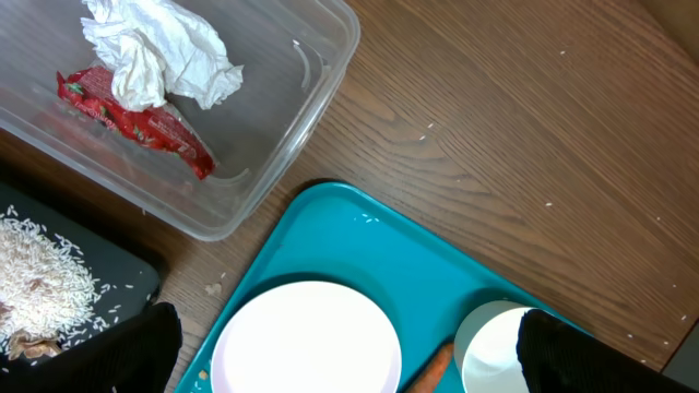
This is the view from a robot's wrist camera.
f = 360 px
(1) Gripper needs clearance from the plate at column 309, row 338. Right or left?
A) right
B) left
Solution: A) right
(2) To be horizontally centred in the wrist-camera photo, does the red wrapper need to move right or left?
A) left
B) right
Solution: B) right
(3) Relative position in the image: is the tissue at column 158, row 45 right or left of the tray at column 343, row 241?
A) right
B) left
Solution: B) left
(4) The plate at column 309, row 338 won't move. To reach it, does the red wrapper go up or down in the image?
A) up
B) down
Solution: B) down
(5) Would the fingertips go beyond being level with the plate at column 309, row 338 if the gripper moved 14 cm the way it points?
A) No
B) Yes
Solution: A) No
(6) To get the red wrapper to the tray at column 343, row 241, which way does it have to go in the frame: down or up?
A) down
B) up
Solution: A) down
